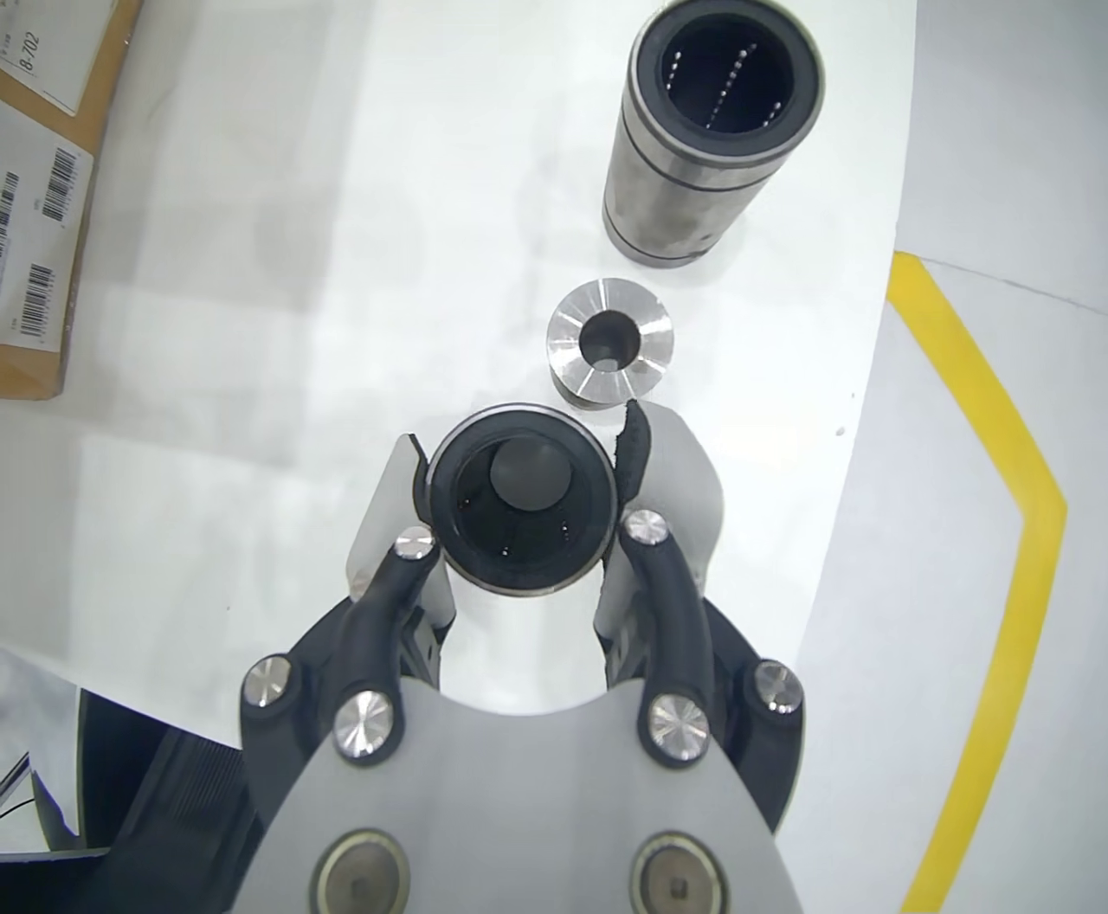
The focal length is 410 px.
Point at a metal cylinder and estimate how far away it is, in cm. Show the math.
Pixel: (724, 80)
Opposite edges: (621, 116), (793, 148)
Size in the image = √((793 − 621)² + (148 − 116)²) = 175 px
True size ≈ 4.6 cm
Distance = focal length × true size / size in the image = 410 × 4.6 / 175 = 10.8 cm
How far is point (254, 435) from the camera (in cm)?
18.4
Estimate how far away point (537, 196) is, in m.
0.17
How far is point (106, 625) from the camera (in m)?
0.19
